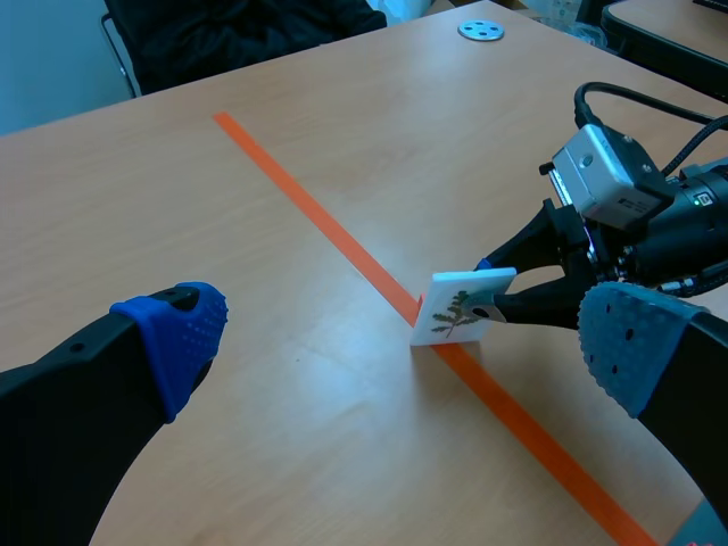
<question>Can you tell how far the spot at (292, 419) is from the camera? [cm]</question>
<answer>30.5 centimetres</answer>
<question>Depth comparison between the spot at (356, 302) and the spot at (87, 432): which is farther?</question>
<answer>the spot at (356, 302)</answer>
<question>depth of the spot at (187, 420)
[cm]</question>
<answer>30.2 centimetres</answer>
